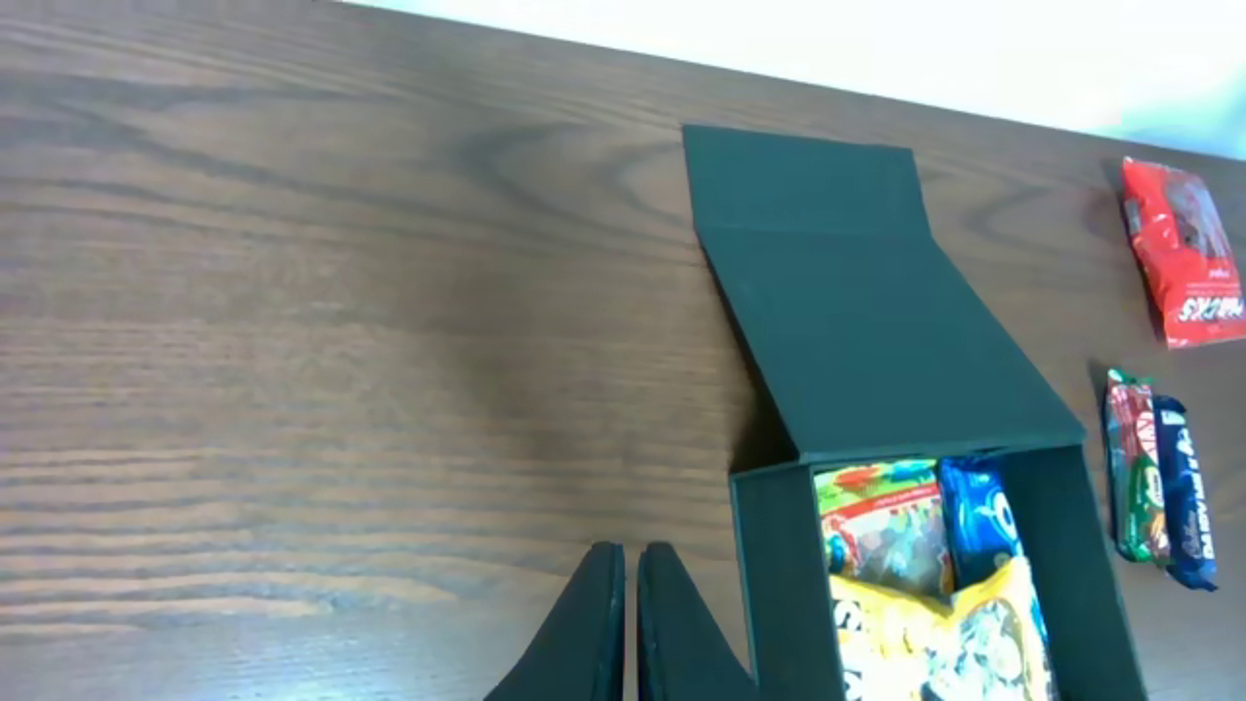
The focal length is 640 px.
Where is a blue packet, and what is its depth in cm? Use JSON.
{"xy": [1192, 553], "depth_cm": 45.3}
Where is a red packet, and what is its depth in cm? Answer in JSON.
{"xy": [1178, 240], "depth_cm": 53.8}
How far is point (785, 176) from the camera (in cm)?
45.6
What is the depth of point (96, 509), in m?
0.284
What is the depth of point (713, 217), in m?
0.428
